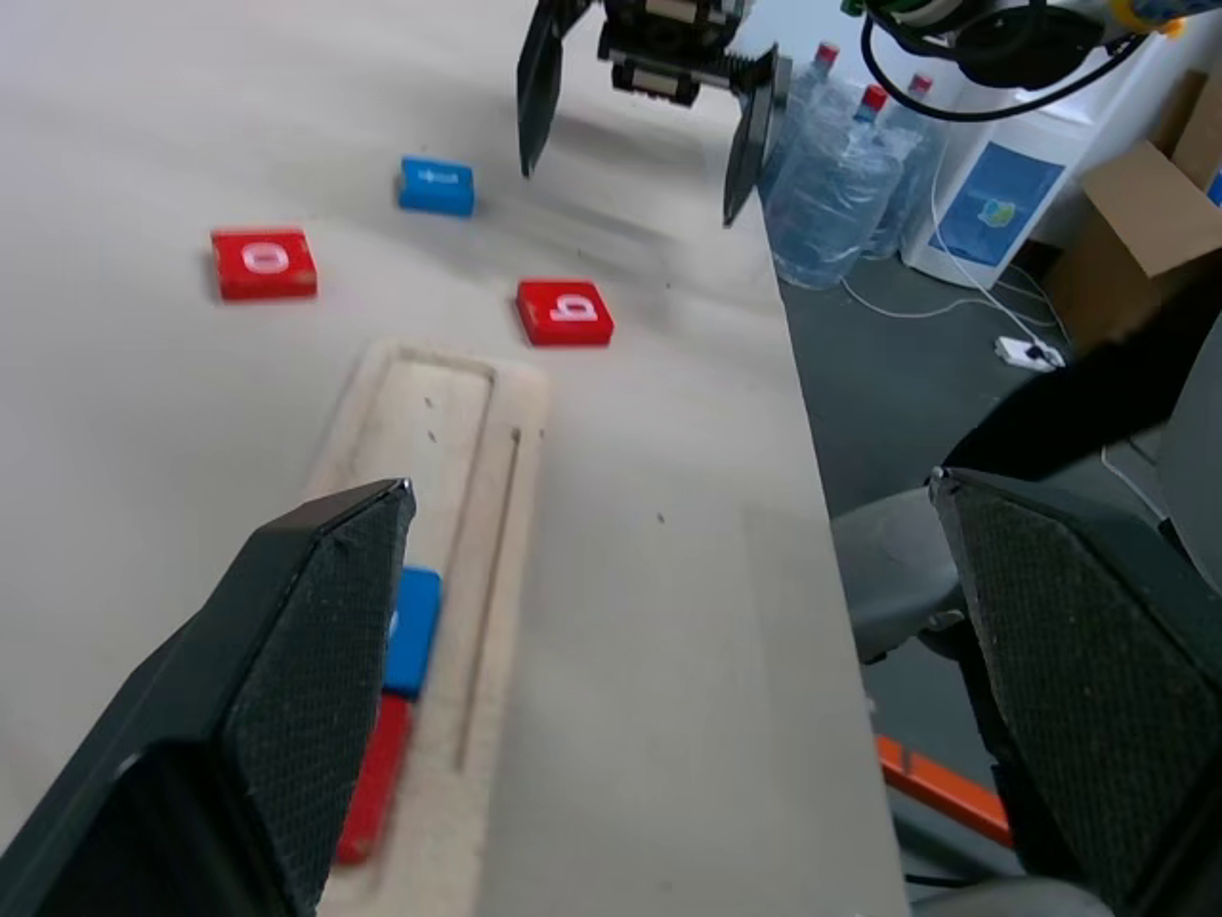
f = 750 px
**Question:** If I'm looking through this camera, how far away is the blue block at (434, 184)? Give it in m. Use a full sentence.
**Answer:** Seen from the camera, the blue block at (434, 184) lies at a depth of 0.316 m.

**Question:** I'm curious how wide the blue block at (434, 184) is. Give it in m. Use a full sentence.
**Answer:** A gripper closing on the blue block at (434, 184) needs an opening of about 0.032 m.

